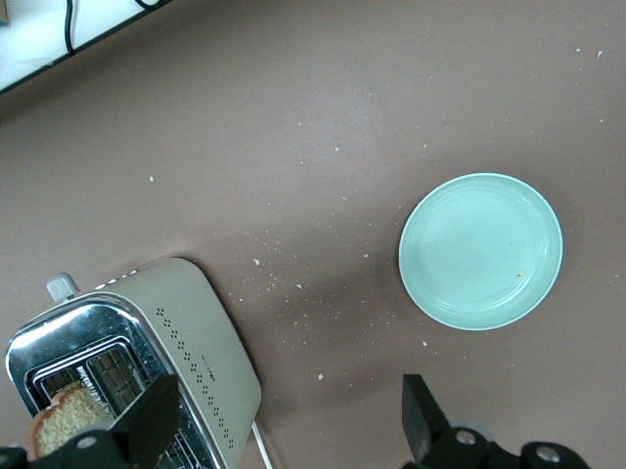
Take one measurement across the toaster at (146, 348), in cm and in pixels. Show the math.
Real size ≈ 18.7 cm
Opposite edges: (118, 416), (183, 260)
Apparent size = √((183 - 118)² + (416 - 260)²) = 169 px
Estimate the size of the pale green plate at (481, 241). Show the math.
Real size ≈ 19.9 cm
Opposite edges: (399, 251), (561, 251)
Apparent size = 561 - 399 = 162 px
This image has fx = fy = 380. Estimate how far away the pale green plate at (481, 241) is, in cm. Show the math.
Distance = focal length × real size / apparent size = 380 × 19.9 / 162 = 46.7 cm
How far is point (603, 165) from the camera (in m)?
0.459
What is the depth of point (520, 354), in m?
0.505
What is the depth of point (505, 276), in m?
0.484
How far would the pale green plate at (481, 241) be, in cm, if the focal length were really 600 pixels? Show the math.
Distance = focal length × real size / apparent size = 600 × 19.9 / 162 = 73.7 cm
